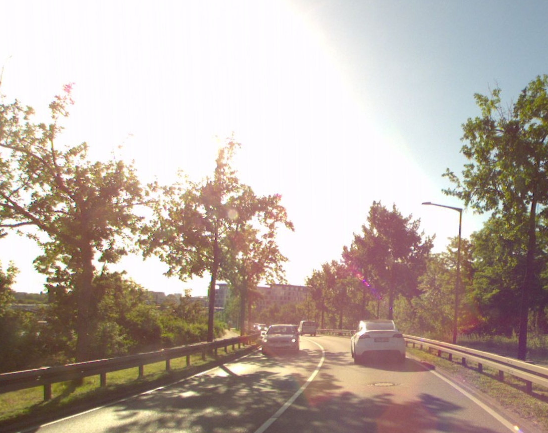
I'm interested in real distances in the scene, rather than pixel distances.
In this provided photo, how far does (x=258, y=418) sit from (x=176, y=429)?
1.26 m

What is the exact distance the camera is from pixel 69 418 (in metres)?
8.58

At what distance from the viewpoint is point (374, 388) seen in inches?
404

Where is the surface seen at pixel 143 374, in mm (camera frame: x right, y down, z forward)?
(-3470, 4320, 14067)

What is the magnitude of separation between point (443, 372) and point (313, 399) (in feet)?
18.3

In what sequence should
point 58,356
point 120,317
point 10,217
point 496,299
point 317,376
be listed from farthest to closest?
point 496,299
point 120,317
point 58,356
point 317,376
point 10,217

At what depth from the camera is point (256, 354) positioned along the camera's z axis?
23385 mm

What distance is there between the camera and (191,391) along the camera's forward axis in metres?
11.4

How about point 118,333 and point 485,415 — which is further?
point 118,333

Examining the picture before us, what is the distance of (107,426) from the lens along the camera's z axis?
7756mm

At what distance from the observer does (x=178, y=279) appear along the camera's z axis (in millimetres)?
24235

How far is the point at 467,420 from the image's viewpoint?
21.0 ft

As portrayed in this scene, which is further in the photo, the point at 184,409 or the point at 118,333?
the point at 118,333

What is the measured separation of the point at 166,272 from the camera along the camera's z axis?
24.0m

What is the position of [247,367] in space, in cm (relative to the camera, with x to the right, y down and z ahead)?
(-90, 520, 1710)

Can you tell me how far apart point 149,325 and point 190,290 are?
26973 mm

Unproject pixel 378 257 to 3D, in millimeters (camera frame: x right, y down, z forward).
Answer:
(8286, 3019, 37767)

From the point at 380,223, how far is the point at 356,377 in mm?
23336

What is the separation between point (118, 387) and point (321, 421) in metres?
6.12

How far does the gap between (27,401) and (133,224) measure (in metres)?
4.56

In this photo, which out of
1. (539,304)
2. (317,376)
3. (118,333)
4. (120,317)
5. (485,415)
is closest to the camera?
(485,415)

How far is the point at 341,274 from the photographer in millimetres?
57432
